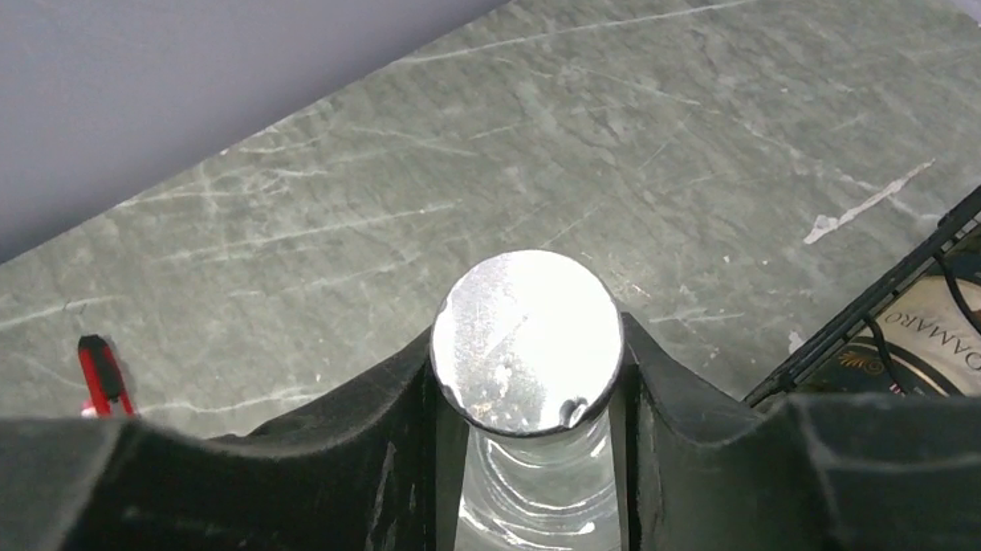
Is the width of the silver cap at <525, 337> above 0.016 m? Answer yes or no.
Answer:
yes
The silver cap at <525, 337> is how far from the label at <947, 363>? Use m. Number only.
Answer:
0.221
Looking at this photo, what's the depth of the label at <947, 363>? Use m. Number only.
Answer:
0.240
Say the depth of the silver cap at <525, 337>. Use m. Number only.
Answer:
0.099
